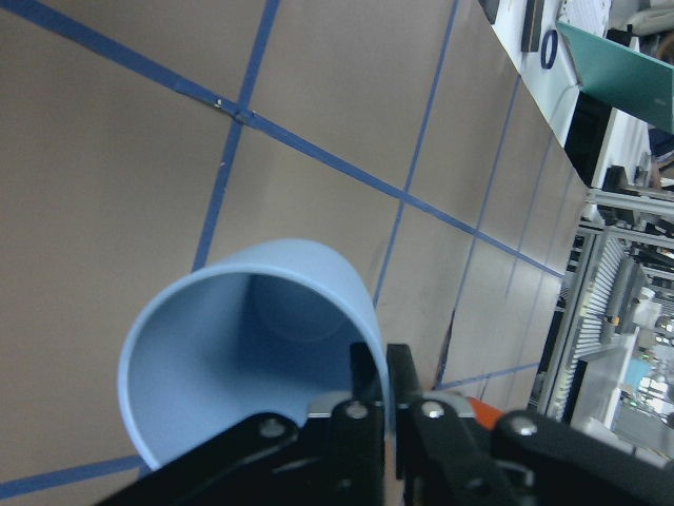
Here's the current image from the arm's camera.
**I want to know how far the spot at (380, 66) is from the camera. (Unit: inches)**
Somewhere near 16.9 in.

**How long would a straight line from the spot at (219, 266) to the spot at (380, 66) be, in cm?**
Roughly 34.2 cm in a straight line.

